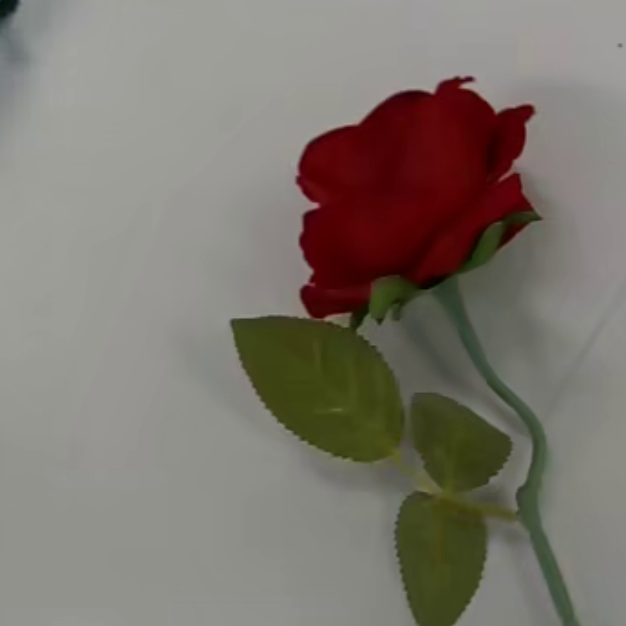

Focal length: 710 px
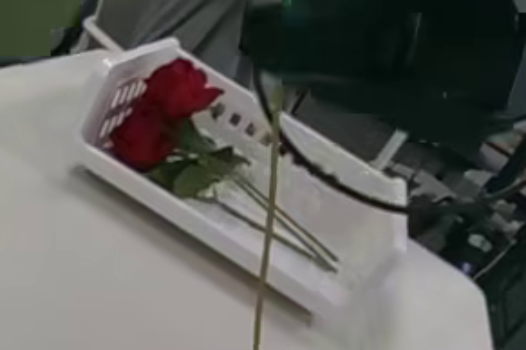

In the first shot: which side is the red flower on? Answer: right
